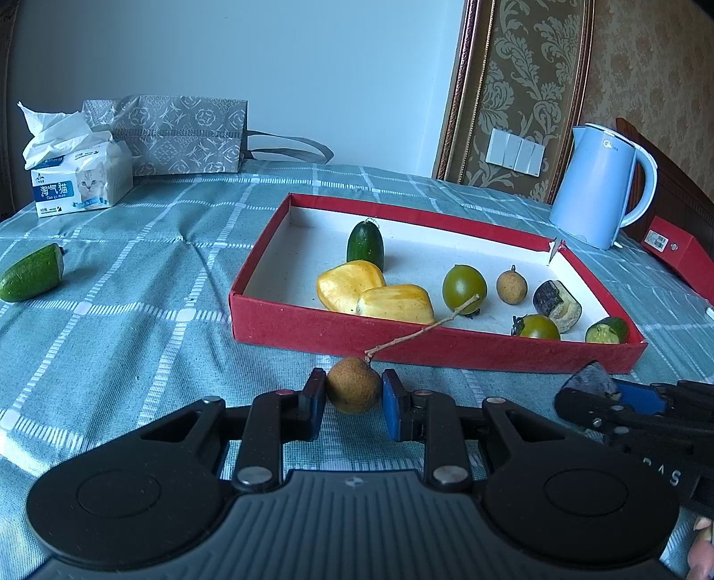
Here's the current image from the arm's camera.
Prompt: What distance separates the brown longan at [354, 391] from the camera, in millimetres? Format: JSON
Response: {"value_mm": 140}

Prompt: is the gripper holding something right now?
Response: Yes, it has a small round brown fruit between its jaws.

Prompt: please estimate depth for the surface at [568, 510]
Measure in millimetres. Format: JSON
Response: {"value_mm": 42}

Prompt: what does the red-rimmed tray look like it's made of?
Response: It looks like it's made of cardboard.

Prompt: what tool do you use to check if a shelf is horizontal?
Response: a spirit level

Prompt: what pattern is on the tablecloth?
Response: It has a pattern of pale crisscrossing lines forming large checks.

